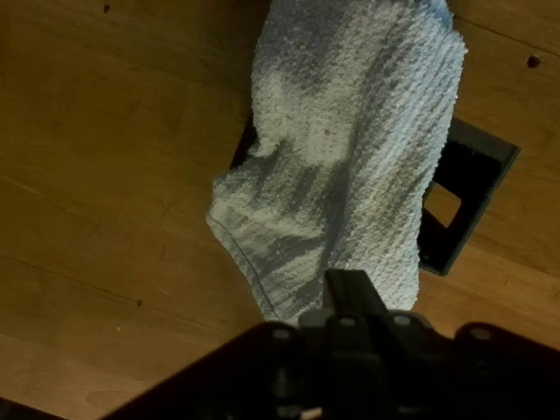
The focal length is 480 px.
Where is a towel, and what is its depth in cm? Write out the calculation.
Location: (315, 208)
Opposite edges: (257, 140), (432, 175)
Apparent size = sqrt((432 - 257)**2 + (175 - 140)**2) = 178 px
Real size ~ 9.3 cm
Distance from the camera = focal length * real size / apparent size = 480 * 9.3 / 178 = 25.1 cm
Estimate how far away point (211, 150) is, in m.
0.387
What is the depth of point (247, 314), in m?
0.430
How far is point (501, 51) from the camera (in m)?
0.344
